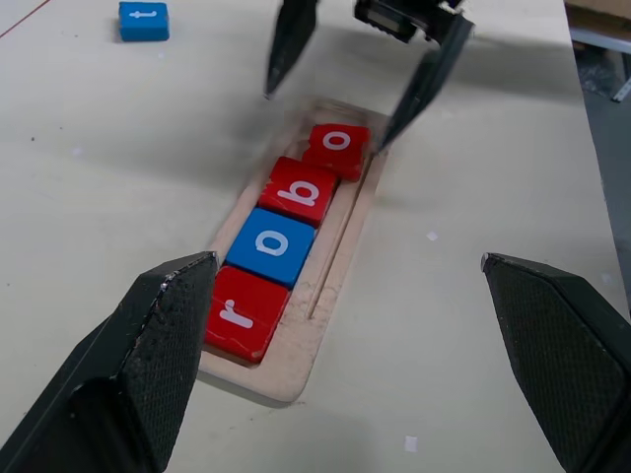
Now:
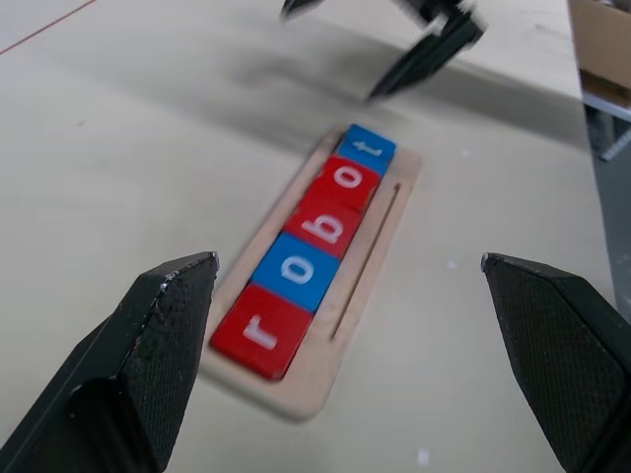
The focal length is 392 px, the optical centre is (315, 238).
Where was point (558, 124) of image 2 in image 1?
[546, 66]
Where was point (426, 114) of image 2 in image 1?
[401, 73]
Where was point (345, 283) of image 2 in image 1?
[322, 258]
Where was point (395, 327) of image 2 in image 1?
[378, 298]
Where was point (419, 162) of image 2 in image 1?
hidden
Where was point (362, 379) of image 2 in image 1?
[345, 355]
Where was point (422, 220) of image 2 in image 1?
[402, 184]
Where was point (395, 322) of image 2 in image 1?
[378, 293]
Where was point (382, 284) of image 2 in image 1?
[362, 255]
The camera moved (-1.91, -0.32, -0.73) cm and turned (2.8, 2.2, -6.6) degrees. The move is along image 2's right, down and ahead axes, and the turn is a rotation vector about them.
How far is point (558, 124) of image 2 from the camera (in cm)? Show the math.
Match in image 1: (546, 66)
Lens distortion: small
Without the rotation = (546, 66) rotated by (-2.8, -2.2, 6.6) degrees = (539, 117)
Shift in x = 539 − 558 = -19 px
Pixels from centre = 539 − 315 = 224 px
Depth = (focal length × move right − pixels from centre × move ahead) ÷ shift = (392 × (-1.91) − 224 × (-0.73)) ÷ (-19) = (-748.72 − (-163.52)) ÷ (-19) = -585.2 ÷ (-19) = 30.8 cm
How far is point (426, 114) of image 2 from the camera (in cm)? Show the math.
Match in image 1: (401, 73)
Lens distortion: small
Without the rotation = (401, 73) rotated by (-2.8, -2.2, 6.6) degrees = (401, 106)
Shift in x = 401 − 426 = -25 px
Pixels from centre = 401 − 315 = 86 px
Depth = (focal length × move right − pixels from centre × move ahead) ÷ shift = (392 × (-1.91) − 86 × (-0.73)) ÷ (-25) = (-748.72 − (-62.78)) ÷ (-25) = -685.94 ÷ (-25) = 27.4 cm
